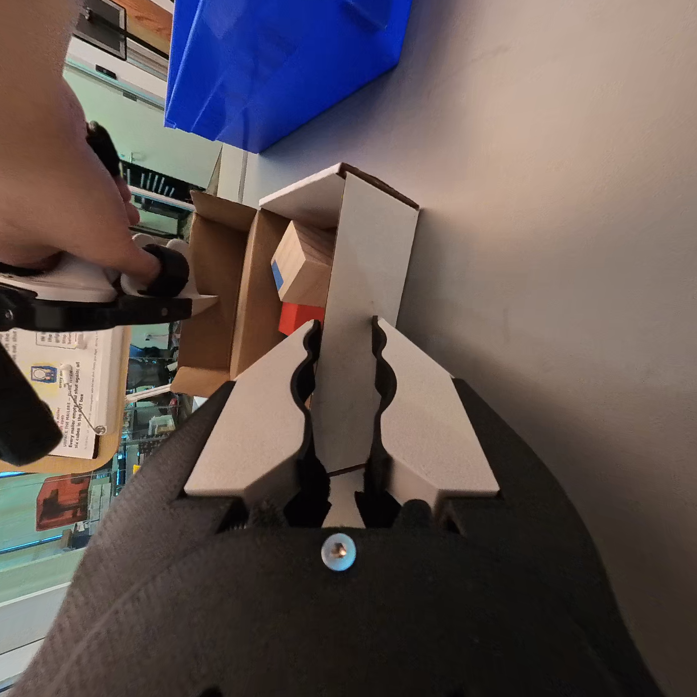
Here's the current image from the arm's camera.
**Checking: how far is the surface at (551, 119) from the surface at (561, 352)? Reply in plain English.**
The actual distance between the surface at (551, 119) and the surface at (561, 352) is close to 8.9 centimetres.

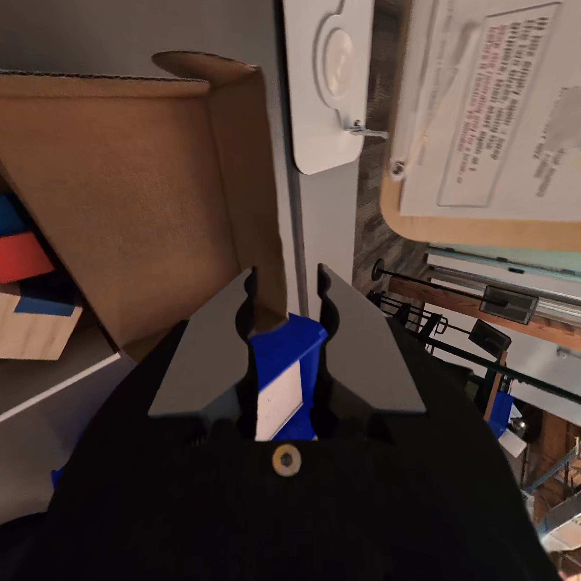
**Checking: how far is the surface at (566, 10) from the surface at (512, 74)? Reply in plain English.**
The actual distance between the surface at (566, 10) and the surface at (512, 74) is close to 3.3 centimetres.

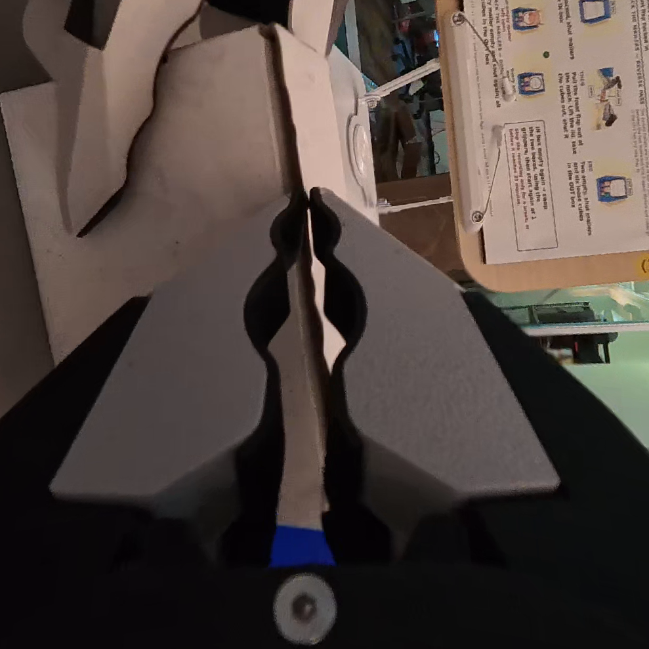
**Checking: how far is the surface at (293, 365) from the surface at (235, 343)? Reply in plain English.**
The actual distance between the surface at (293, 365) and the surface at (235, 343) is close to 7.3 centimetres.

